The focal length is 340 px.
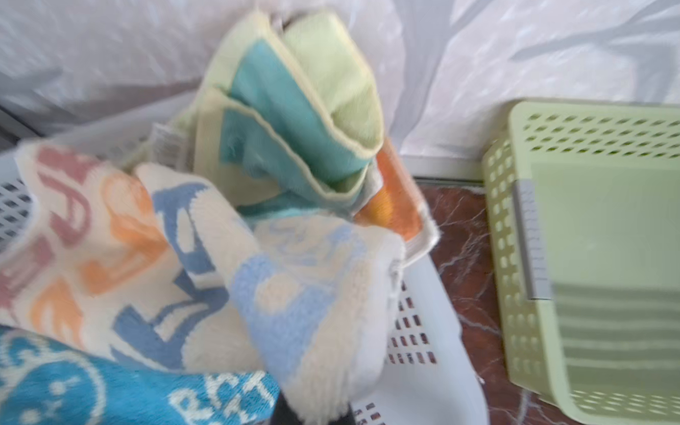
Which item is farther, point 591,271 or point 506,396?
point 591,271

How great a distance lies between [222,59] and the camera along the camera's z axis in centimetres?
18.9

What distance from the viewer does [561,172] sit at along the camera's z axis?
345 mm

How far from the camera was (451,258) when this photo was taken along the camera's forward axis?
323mm

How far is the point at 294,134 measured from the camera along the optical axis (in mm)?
203

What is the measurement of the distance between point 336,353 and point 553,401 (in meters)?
0.211

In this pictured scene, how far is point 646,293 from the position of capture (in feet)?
1.048

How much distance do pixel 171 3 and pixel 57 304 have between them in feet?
0.566

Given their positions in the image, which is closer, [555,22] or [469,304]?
[555,22]

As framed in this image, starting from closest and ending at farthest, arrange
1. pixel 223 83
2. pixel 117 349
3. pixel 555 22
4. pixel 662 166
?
pixel 117 349 < pixel 223 83 < pixel 555 22 < pixel 662 166

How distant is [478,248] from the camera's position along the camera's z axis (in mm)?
326

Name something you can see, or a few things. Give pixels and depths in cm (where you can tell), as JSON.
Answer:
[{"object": "white basket", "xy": [422, 411], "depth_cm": 21.7}, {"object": "pale-yellow towel", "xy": [295, 109], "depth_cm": 19.5}, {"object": "blue bunny towel", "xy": [3, 411], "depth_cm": 16.5}, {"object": "orange towel", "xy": [395, 193], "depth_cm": 20.7}, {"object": "green basket", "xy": [518, 246], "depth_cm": 25.6}, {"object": "cream lettered towel", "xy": [157, 267]}]

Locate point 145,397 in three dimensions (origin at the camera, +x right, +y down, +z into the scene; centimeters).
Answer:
(-10.8, 9.5, 19.2)

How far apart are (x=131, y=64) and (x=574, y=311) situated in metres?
0.405

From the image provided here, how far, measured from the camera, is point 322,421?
7.3 centimetres

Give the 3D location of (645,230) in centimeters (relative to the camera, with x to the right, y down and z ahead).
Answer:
(27.6, 1.3, 33.5)

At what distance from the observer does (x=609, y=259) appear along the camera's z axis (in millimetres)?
326

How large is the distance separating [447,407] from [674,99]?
0.294 m
